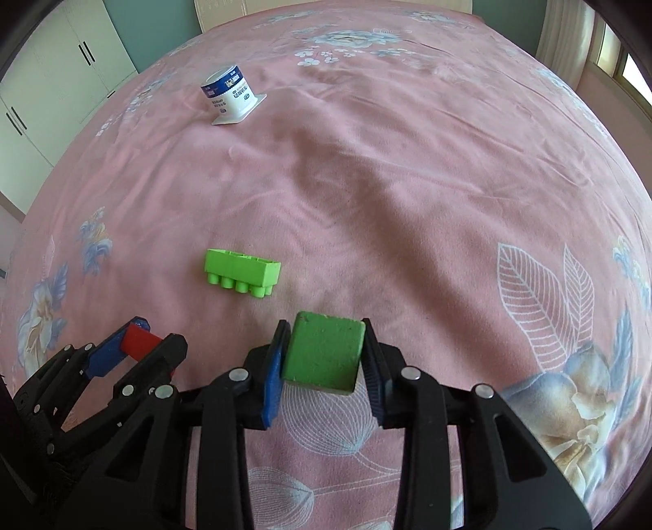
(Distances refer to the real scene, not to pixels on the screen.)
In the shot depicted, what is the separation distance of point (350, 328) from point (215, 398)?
0.059 m

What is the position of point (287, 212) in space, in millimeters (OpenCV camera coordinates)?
(-26, -39, 177)

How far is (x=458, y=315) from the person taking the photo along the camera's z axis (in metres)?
0.126

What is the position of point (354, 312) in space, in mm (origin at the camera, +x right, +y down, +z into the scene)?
(18, 26, 140)

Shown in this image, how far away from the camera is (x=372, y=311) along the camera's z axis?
0.139m

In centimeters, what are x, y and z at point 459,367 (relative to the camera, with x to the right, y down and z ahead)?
(7.5, 5.6, 11.6)

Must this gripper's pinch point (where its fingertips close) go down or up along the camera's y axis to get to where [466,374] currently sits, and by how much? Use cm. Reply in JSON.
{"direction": "down", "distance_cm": 2.3}

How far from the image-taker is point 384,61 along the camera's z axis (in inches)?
11.11

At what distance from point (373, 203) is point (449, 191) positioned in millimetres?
59

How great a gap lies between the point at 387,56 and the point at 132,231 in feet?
1.447

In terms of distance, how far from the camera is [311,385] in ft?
0.300

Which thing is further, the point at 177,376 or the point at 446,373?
the point at 177,376

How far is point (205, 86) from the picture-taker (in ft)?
0.686

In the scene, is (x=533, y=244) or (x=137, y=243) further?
(x=137, y=243)

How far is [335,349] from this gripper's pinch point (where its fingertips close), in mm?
33

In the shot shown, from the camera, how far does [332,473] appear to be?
0.098m

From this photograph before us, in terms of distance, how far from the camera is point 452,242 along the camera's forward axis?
14.3cm

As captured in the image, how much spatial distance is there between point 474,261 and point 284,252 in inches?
4.86

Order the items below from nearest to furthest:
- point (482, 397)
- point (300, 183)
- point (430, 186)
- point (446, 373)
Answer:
point (482, 397) → point (446, 373) → point (430, 186) → point (300, 183)

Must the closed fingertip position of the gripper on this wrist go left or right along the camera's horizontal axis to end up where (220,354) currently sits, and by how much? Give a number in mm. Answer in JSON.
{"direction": "left", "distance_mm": 65}

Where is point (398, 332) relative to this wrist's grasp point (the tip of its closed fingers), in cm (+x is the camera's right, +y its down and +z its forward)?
(4.1, 0.0, 0.1)

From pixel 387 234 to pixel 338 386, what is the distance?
10.0 centimetres

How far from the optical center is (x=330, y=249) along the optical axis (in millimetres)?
160

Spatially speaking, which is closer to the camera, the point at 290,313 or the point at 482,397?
the point at 482,397

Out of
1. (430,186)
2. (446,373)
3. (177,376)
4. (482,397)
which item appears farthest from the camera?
(430,186)

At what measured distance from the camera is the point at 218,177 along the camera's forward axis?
20.3 centimetres

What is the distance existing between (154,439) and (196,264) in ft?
0.461
